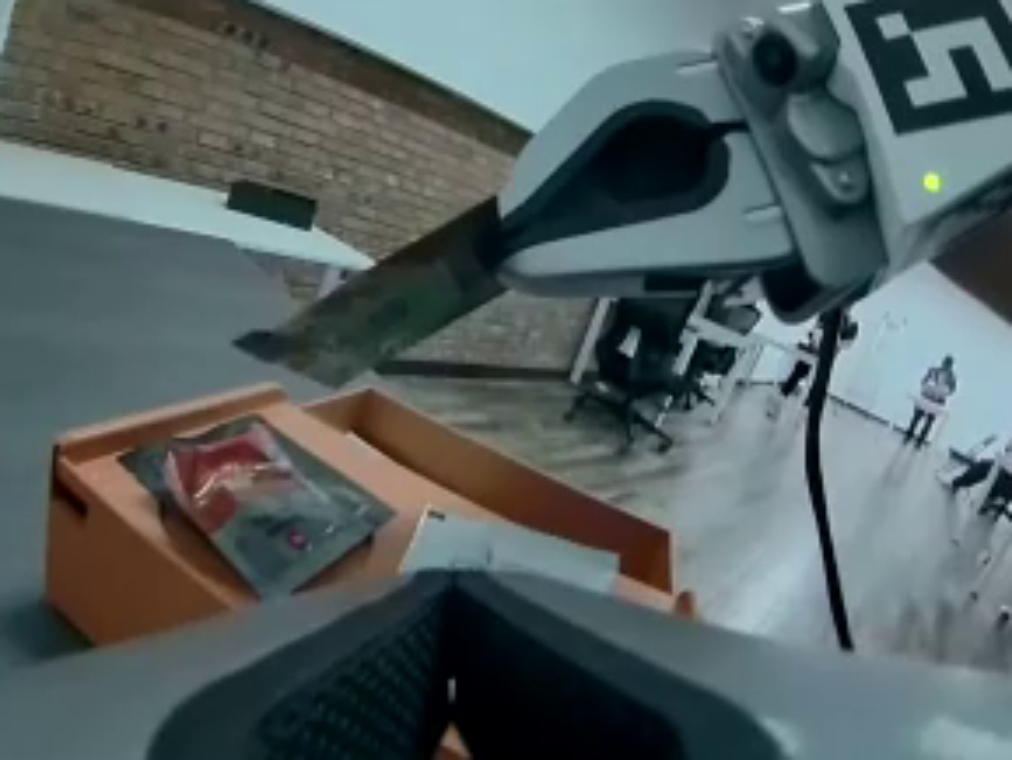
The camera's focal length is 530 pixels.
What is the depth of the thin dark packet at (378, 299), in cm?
19.3
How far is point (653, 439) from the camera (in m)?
2.90
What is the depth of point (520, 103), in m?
2.33
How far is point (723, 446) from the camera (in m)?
3.11
